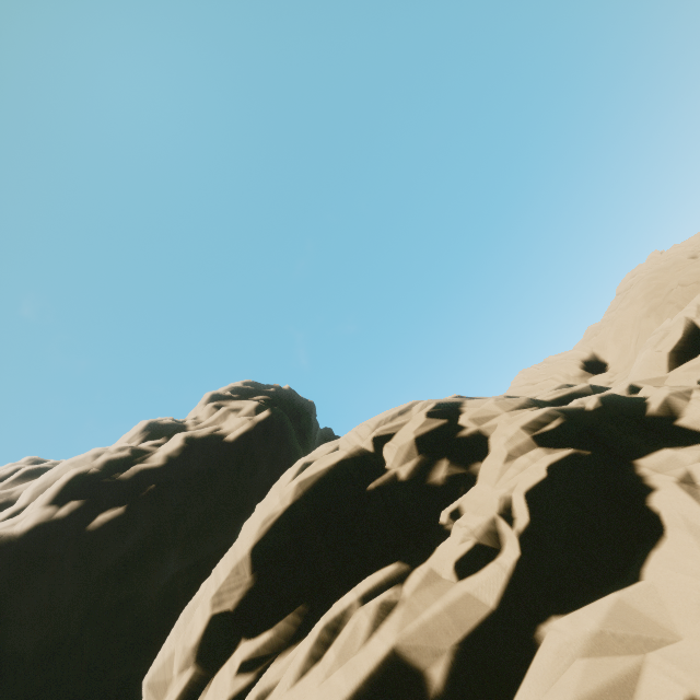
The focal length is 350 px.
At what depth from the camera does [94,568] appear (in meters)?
21.6

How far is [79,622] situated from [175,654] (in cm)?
1564

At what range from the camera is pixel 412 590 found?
9219 mm

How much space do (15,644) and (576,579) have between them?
1092 inches

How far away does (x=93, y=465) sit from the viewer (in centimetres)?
2769

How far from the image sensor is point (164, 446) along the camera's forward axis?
30234 millimetres

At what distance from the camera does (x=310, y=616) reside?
9680mm

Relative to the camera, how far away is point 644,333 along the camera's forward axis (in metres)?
23.0

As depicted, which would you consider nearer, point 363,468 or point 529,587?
point 529,587

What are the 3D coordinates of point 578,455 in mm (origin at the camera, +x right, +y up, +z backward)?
(7188, -3327, -11031)

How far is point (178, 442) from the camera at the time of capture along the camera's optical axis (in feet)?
96.4

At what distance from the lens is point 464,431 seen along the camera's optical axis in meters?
13.9

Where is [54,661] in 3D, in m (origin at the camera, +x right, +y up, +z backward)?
(-15.57, -16.38, -18.42)

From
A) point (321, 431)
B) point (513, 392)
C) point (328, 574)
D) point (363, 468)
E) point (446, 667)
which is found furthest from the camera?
point (321, 431)

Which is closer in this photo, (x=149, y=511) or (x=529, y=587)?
(x=529, y=587)

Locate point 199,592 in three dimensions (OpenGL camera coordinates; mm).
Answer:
(-4904, -7901, -11414)

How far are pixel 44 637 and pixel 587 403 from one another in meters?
29.9

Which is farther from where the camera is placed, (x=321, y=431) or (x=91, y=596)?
(x=321, y=431)

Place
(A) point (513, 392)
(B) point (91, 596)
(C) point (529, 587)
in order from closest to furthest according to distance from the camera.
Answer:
(C) point (529, 587) → (B) point (91, 596) → (A) point (513, 392)

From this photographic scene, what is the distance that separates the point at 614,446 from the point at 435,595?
7.33m

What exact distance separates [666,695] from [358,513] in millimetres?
7818

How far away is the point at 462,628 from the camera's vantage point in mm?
8039

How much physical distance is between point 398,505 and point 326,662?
5054 millimetres
